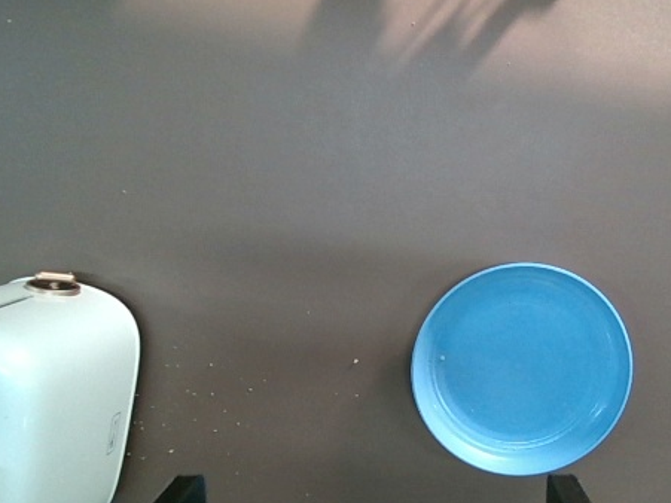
<question>Camera's-eye view: which sideways move, left or right, would risk hitting the white toaster?</question>
<answer>Left.</answer>
<question>To centre the white toaster in the shot, which way should the camera pan, right or left?</question>
<answer>Left.</answer>
